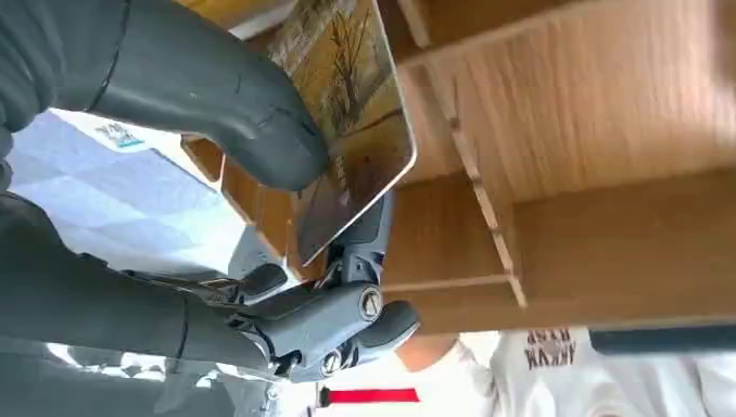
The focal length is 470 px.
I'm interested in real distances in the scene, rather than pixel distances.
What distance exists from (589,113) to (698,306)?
0.099m

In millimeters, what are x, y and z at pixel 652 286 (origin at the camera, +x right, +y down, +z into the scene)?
(133, 36, 228)

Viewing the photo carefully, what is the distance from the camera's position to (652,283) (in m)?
0.229

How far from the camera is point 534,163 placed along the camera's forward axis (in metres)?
0.243

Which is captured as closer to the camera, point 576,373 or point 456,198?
point 456,198

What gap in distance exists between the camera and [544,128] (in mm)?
225

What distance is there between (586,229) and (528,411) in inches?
24.55

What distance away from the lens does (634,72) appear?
0.198 m

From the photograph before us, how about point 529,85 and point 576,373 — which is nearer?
point 529,85

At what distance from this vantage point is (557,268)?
245mm

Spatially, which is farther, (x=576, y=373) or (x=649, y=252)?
(x=576, y=373)

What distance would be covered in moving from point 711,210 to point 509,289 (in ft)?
0.331

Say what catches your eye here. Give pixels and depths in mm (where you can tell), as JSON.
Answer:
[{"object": "glossy card", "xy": [354, 104]}, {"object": "matt wooden tray", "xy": [614, 126], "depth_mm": 220}]

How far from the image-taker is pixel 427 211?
9.84 inches

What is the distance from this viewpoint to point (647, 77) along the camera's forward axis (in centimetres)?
19.9

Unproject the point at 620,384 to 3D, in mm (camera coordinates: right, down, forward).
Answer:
(390, 274, 759)

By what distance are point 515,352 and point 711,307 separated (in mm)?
639

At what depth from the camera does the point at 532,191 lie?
25.9cm
